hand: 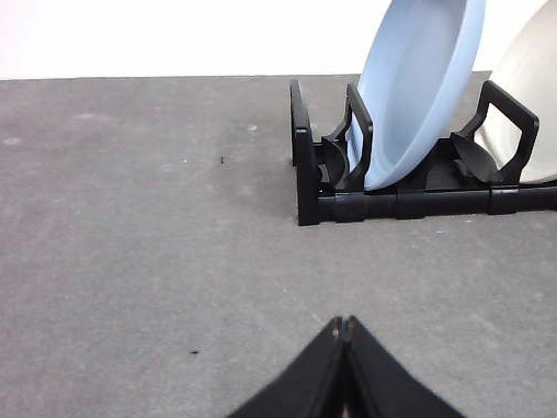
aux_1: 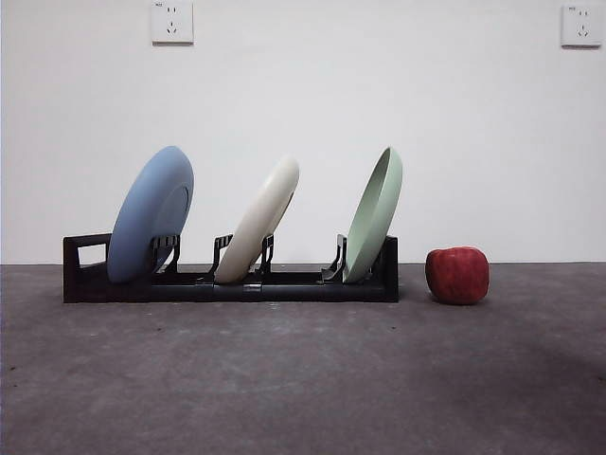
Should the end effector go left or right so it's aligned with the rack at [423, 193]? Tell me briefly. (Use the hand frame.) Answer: Easy: right.
